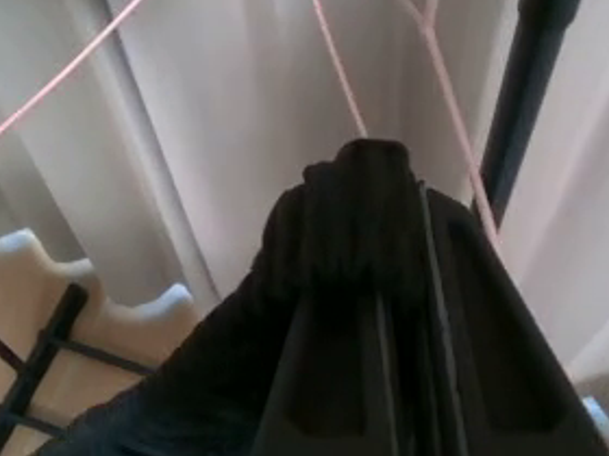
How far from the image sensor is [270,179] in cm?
96.7

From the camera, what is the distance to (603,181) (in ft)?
2.38

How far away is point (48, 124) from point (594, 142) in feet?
2.30

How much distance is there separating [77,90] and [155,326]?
65.1 centimetres

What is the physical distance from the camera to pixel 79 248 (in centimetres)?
132.4

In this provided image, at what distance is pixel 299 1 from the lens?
68.8cm

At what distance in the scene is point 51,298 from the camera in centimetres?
146.6

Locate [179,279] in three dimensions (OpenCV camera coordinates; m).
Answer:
(-0.238, 0.100, 1.360)

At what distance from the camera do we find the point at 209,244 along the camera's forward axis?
120.9 cm

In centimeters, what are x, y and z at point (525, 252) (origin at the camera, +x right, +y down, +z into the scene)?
(28.5, 3.4, 89.4)

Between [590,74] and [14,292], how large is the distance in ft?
4.09

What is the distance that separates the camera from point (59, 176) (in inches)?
42.86

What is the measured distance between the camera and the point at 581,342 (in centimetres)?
103.2

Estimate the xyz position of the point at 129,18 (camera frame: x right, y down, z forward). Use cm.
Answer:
(-18.6, -22.2, 76.2)

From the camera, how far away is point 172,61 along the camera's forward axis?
0.82 m

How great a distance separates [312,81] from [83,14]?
25.4cm
